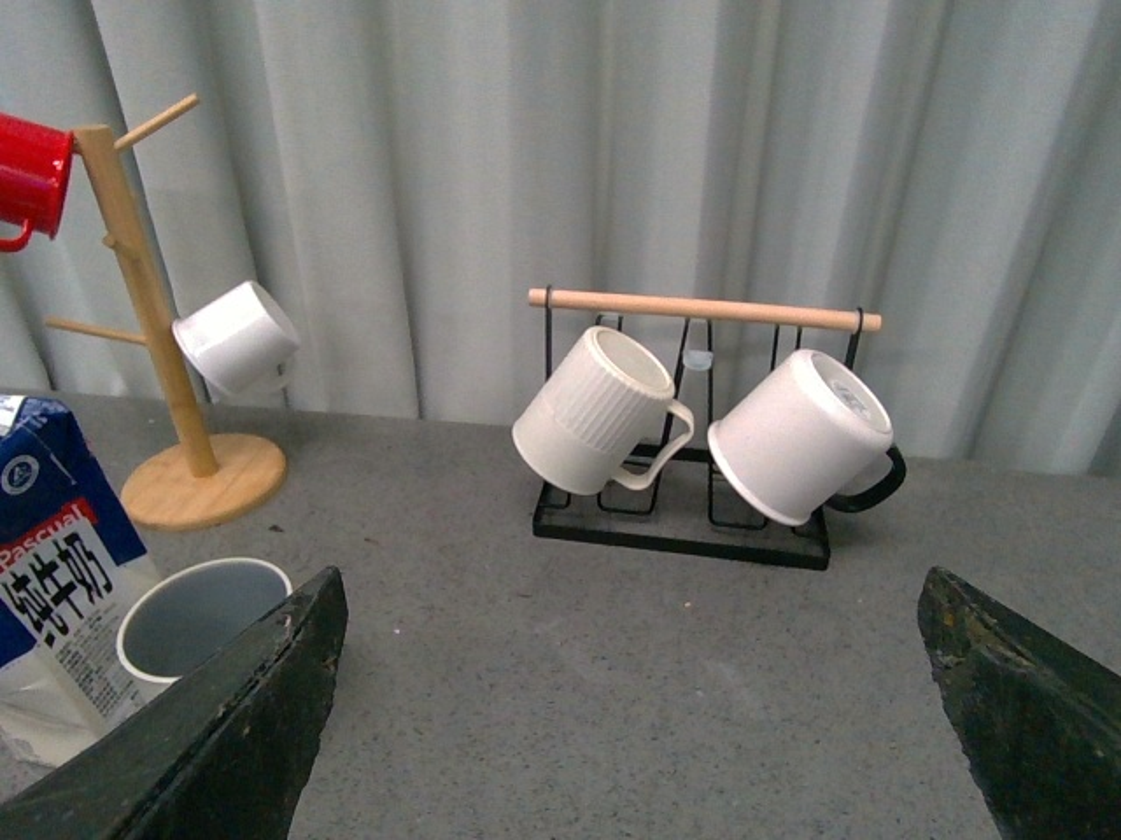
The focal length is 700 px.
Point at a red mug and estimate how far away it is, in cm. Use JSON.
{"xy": [37, 153], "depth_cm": 42.1}
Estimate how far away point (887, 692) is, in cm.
42.0
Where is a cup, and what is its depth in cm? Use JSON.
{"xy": [608, 392], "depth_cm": 45.5}
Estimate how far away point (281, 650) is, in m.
0.079
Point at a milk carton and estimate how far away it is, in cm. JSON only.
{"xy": [76, 567], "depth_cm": 32.5}
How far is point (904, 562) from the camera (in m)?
0.521
